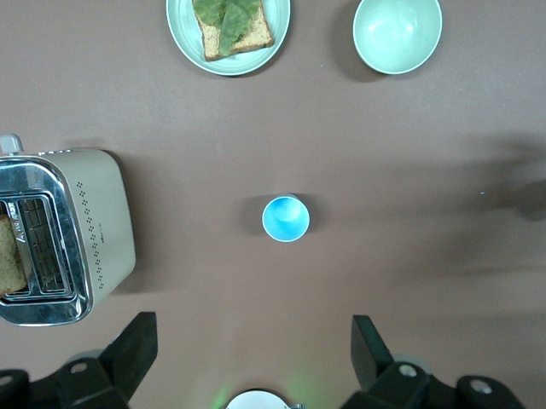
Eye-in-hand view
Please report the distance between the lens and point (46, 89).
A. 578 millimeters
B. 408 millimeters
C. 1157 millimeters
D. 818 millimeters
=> A
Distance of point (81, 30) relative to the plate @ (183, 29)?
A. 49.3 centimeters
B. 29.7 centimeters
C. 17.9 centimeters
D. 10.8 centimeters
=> C
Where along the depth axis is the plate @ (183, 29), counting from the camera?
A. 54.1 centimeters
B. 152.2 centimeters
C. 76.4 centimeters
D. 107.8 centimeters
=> A
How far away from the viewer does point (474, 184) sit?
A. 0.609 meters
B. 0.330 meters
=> A
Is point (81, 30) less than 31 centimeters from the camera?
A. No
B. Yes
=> A
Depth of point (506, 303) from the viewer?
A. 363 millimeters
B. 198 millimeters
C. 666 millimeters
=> C
